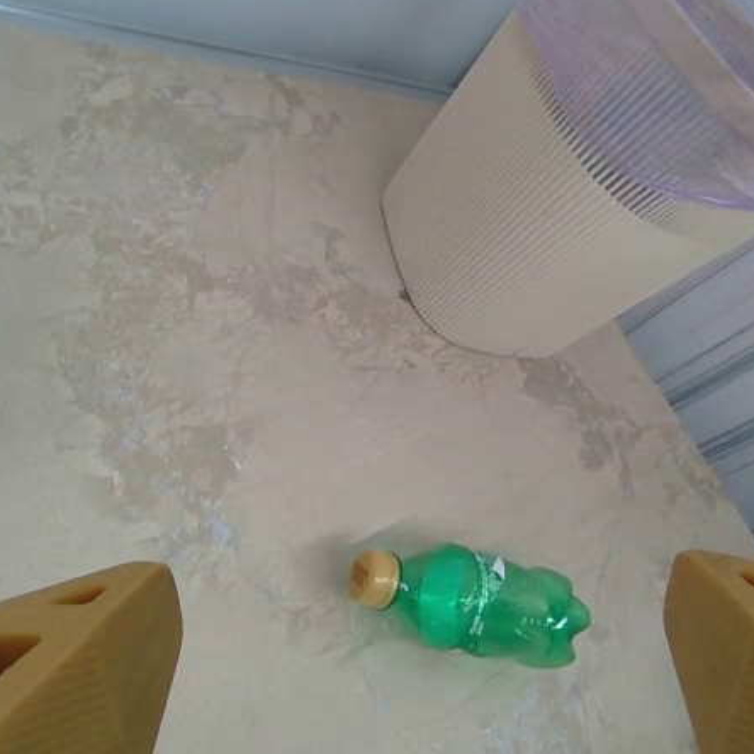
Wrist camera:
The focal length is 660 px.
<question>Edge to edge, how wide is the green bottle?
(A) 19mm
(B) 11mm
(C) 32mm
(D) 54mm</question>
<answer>(D)</answer>
